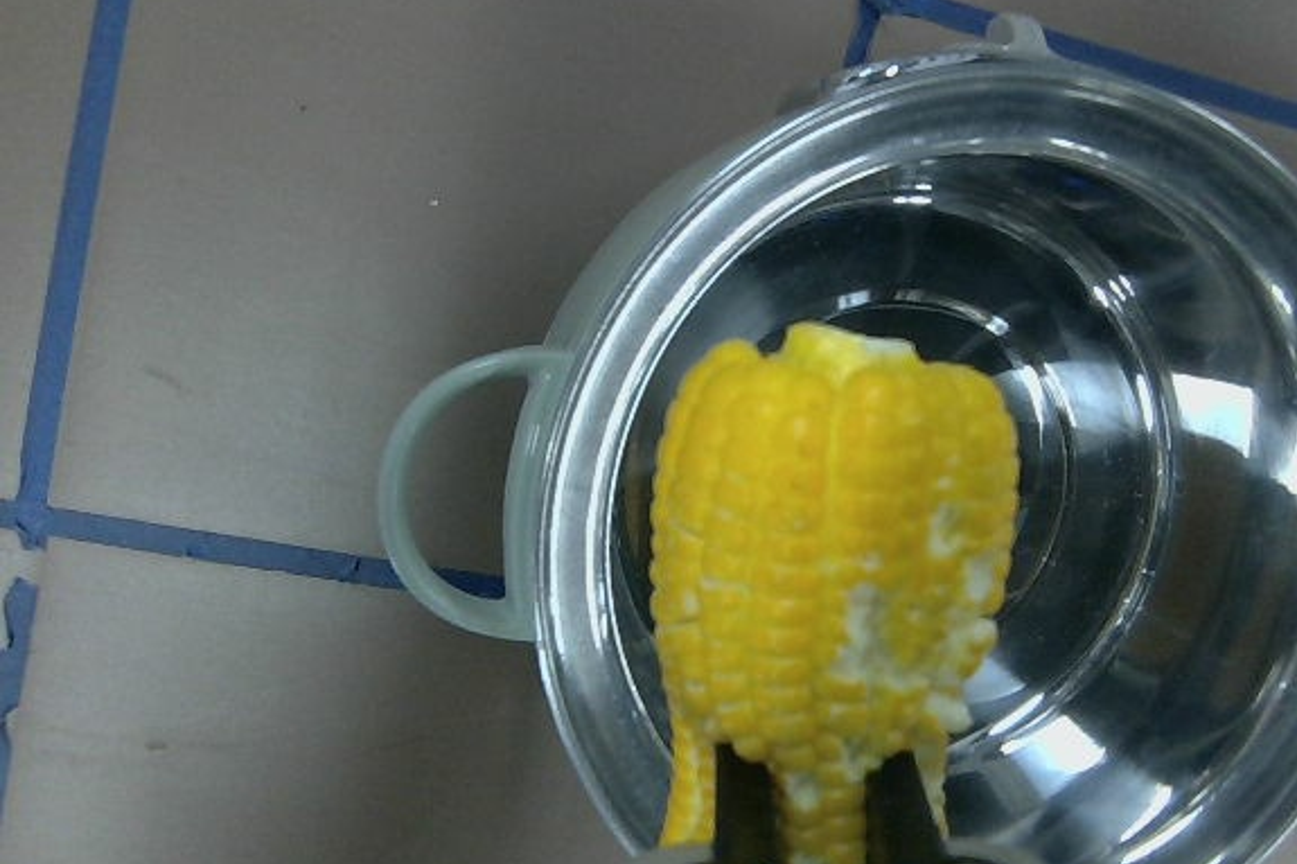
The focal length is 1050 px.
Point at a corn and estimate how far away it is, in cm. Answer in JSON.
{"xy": [835, 506], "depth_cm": 12.6}
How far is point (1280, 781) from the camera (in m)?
0.294
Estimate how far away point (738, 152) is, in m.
0.247
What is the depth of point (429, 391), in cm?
24.9
